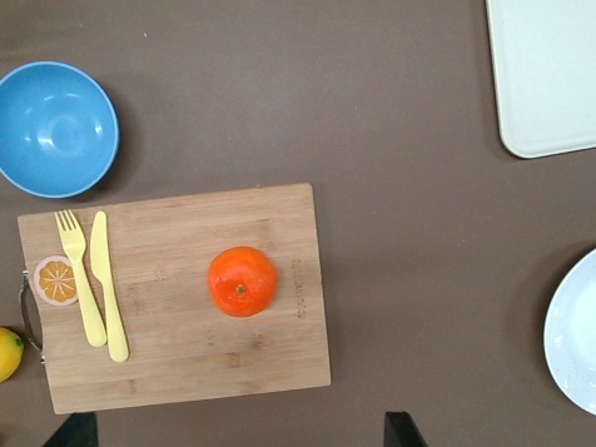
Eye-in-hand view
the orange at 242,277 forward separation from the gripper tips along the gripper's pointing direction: 33 cm
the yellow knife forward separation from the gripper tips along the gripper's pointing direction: 38 cm
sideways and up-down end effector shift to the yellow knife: Left by 18 cm / up by 1 cm
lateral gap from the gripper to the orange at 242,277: Left by 2 cm
